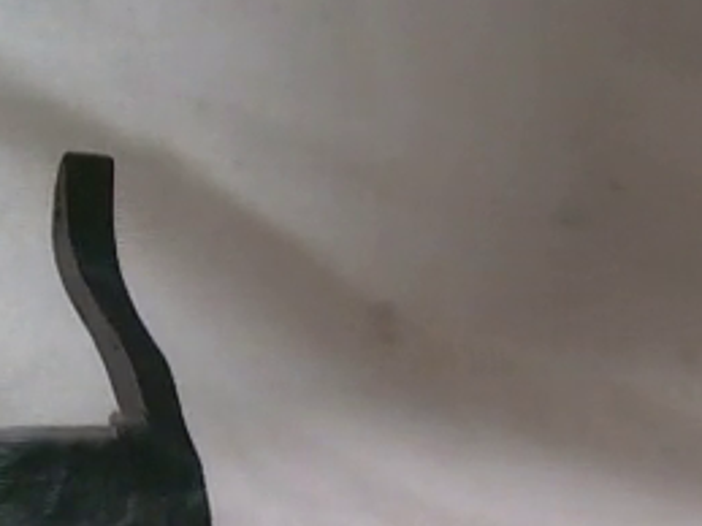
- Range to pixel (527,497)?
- The range from the camera to pixel (527,497) is 5.3 inches.
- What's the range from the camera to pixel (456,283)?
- In camera coordinates, pixel (456,283) has a depth of 5.3 inches.
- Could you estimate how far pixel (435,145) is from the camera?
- From where the picture was taken, pixel (435,145) is about 5.3 inches away.
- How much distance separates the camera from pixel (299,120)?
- The scene depth at pixel (299,120) is 5.5 inches.
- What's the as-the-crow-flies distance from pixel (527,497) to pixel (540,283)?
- The Euclidean distance from pixel (527,497) to pixel (540,283) measures 1.1 inches.
